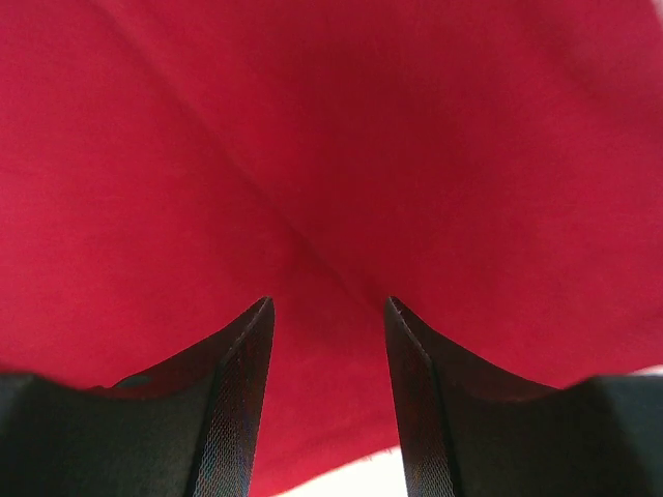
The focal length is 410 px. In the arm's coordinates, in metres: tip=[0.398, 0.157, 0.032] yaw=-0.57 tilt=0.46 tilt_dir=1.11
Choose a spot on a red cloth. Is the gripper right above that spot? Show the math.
Red cloth: at (327, 155)
Where the gripper would land: (329, 294)
Offset right in the picture: about -0.001 m
Offset up in the picture: about 0.053 m
Picture right, in the arm's axes = (cos(yaw), sin(yaw)) = (cos(-0.57), sin(-0.57)) = (0.842, -0.540)
Picture up, in the arm's axes = (-sin(yaw), cos(yaw)) = (0.540, 0.842)
Move = offset right * picture right + offset up * picture up = -0.001 * (0.842, -0.540) + 0.053 * (0.540, 0.842) = (0.028, 0.045) m
Target = tip + move = (0.398, 0.157) + (0.028, 0.045) = (0.426, 0.202) m
Length of the move = sqrt(0.028^2 + 0.045^2) = 0.053 m
Lined up (within 0.02 m)? 0.053 >= 0.02, so no
